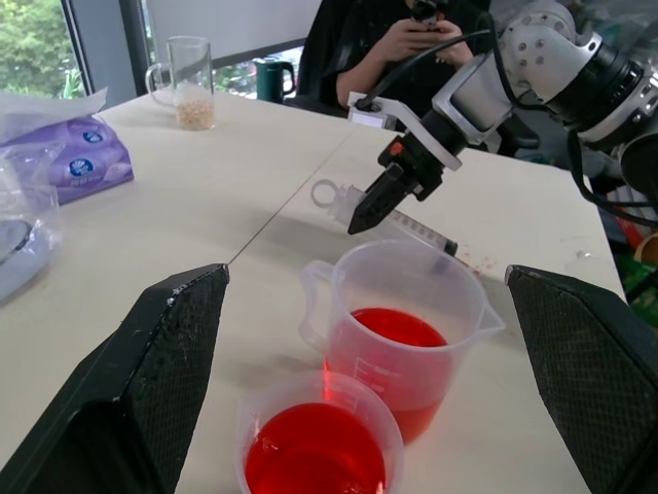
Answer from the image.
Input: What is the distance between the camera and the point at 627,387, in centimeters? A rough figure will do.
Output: Somewhere near 6 cm.
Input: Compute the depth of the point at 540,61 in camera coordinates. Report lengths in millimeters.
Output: Depth: 303 mm.
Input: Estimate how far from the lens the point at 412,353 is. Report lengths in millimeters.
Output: 223 mm or so.
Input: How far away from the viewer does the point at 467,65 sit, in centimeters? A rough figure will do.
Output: I'd estimate 34 cm.
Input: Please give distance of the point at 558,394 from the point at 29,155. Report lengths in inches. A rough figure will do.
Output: Just about 19 in.
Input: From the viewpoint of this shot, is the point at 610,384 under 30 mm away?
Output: No
